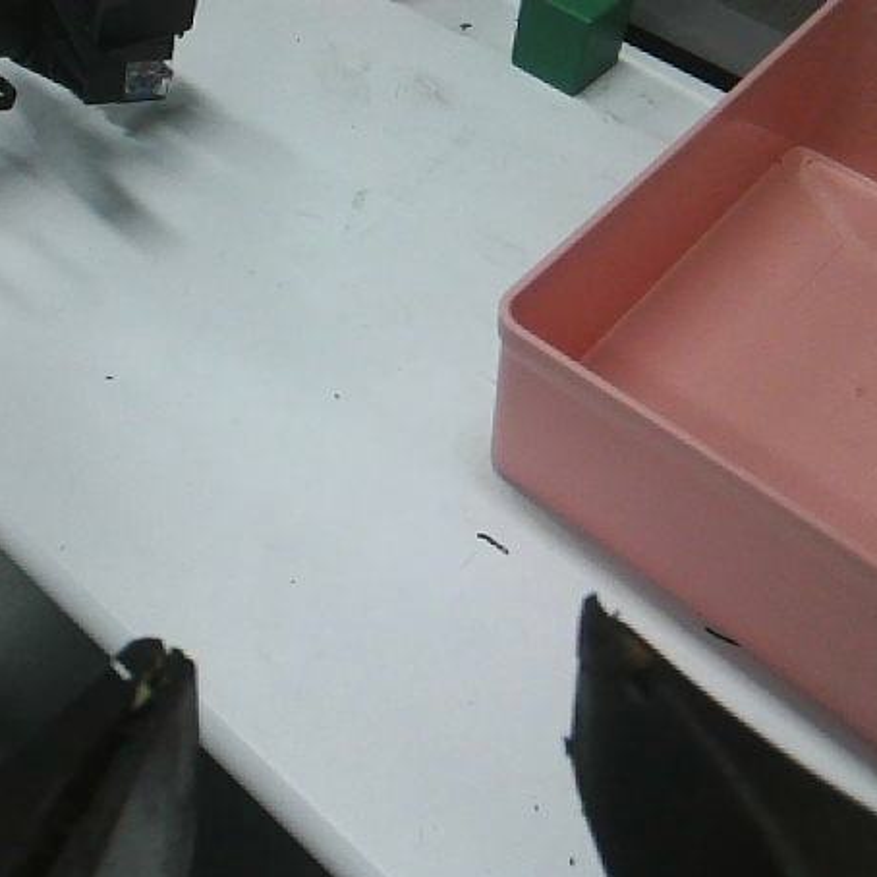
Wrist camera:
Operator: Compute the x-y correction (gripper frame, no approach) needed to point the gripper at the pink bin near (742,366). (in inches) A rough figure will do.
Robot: right 7 inches, down 2 inches
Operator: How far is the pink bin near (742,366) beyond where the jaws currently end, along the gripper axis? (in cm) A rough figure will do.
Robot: 34 centimetres
